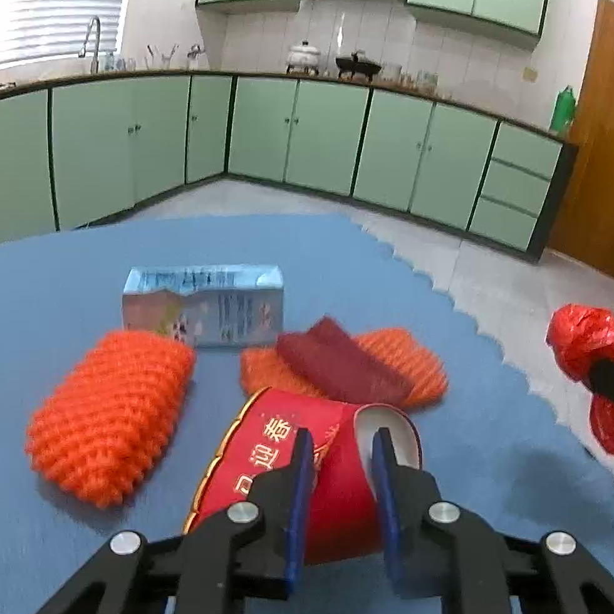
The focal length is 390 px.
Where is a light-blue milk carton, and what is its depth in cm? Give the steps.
Location: (202, 307)
Edges: (202, 265), (202, 348)
Size in pixels = 348 - 265 = 83 px
True size: about 5.9 cm
Distance from the camera = focal length * true size / size in pixels = 390 * 5.9 / 83 = 27.7 cm
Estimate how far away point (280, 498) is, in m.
0.084
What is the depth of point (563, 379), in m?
1.196
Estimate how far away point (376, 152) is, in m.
2.023
